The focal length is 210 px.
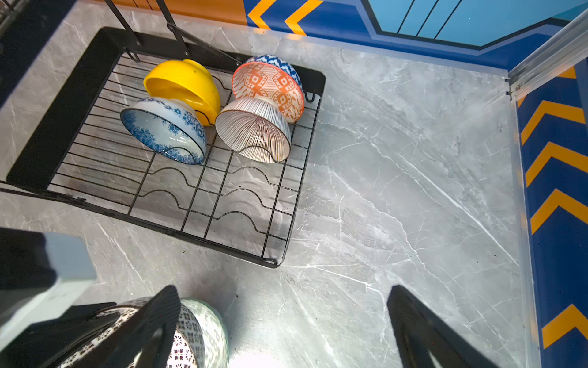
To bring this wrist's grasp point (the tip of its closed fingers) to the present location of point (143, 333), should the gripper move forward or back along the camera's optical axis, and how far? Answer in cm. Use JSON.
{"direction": "back", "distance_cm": 2.6}

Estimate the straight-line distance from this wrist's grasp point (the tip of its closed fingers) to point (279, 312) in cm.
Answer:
24.8

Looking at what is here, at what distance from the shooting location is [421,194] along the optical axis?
1.131ft

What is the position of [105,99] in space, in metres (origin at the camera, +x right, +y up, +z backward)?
(-0.353, 0.143, -0.402)

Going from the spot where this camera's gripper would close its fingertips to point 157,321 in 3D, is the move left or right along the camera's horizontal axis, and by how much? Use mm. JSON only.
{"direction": "left", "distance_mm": 46}

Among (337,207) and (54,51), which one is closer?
(337,207)

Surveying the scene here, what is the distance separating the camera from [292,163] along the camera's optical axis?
1.178 ft

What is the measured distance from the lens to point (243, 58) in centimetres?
34.7

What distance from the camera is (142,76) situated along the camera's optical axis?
414 mm

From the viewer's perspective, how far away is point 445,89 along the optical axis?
0.40 m

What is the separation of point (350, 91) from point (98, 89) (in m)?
0.47

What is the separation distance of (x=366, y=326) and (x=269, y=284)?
15.0 cm

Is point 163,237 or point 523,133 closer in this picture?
point 163,237

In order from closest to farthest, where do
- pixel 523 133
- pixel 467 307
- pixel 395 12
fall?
1. pixel 467 307
2. pixel 395 12
3. pixel 523 133

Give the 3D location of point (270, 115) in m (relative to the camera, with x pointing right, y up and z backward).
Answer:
(-0.021, 0.075, -0.263)

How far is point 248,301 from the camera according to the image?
0.31 m

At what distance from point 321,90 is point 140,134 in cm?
29.8

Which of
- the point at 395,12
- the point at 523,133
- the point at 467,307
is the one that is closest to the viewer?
the point at 467,307

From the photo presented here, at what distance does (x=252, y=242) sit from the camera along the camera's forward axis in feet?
1.08

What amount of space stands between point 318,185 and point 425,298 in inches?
8.69

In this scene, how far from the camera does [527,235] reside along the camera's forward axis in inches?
13.46

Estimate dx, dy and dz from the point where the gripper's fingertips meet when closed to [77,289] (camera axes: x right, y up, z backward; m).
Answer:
(-0.105, -0.002, -0.010)

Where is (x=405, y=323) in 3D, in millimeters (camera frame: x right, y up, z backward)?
(48, -55, -84)

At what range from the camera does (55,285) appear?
9.3 cm

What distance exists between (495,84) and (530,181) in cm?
18.2

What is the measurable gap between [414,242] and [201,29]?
0.57m

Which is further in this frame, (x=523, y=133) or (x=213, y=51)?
(x=523, y=133)
